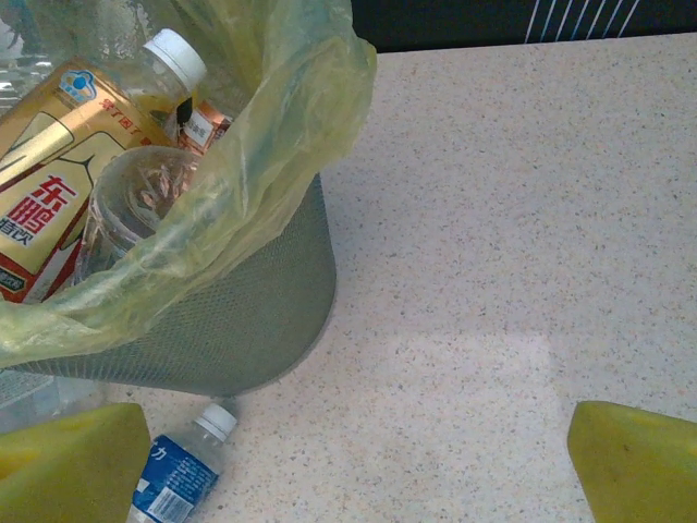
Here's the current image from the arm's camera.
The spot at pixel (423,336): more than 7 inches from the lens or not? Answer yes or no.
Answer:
yes
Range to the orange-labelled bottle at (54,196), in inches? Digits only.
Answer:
7.5
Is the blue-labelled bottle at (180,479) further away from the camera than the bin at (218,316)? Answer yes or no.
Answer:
yes
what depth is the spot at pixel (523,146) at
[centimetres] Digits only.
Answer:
46.2
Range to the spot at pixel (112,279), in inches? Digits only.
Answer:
5.1
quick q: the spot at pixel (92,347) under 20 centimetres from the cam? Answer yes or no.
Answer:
yes
